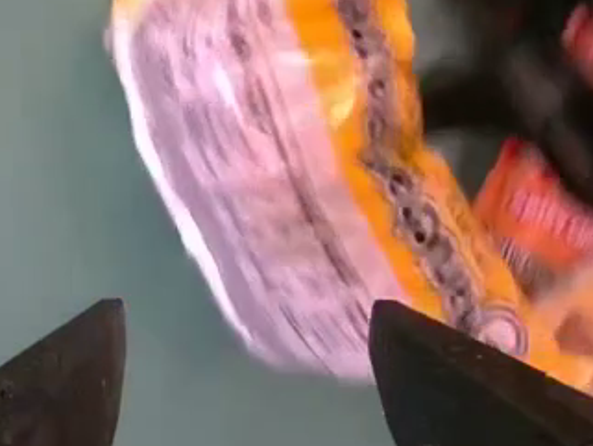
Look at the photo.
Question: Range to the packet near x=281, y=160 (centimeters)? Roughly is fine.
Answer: Around 13 cm.

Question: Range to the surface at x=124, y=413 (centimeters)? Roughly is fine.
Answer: Around 17 cm.

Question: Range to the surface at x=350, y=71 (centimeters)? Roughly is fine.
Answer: Around 13 cm.

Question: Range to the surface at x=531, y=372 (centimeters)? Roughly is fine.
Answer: Around 8 cm.

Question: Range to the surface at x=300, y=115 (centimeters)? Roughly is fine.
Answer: Around 13 cm.

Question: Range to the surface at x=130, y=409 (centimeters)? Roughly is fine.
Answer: Around 17 cm.

